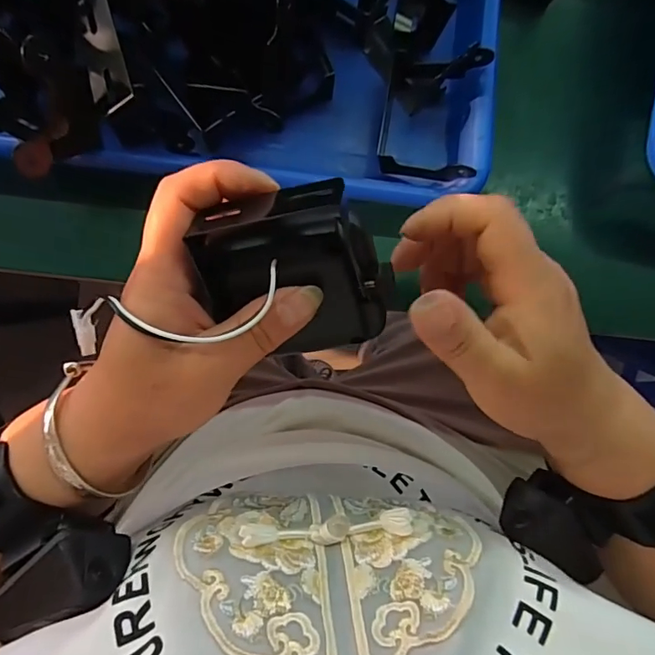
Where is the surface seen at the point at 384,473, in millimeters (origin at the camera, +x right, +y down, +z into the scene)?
(34, 87, 288)

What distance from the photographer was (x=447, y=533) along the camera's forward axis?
8.62 inches

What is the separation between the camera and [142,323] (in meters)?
0.181

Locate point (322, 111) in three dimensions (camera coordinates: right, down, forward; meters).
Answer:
(-0.003, -0.125, 0.281)

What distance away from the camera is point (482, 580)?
19.5 centimetres

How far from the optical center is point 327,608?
191 mm

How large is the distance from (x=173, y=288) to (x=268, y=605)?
12.7 cm

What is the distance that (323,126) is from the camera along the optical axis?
28.3cm

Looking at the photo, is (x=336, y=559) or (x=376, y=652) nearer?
(x=376, y=652)

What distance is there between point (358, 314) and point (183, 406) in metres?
0.082

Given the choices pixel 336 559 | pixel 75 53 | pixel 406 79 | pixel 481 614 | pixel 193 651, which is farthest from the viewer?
pixel 406 79

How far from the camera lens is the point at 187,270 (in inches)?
7.39

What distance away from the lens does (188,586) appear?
18.6 cm

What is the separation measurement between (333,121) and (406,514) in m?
0.217

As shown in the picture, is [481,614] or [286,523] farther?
[286,523]

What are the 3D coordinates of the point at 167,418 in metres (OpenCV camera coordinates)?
(-0.065, 0.037, 0.196)

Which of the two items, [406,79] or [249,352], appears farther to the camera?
[406,79]

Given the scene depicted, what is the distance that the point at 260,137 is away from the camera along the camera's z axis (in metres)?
0.281

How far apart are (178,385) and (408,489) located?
162 mm

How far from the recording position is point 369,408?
0.420 meters

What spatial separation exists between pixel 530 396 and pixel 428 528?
0.079 m

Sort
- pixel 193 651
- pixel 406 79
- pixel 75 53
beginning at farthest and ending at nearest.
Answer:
pixel 406 79
pixel 75 53
pixel 193 651

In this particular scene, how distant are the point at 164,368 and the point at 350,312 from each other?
0.079m
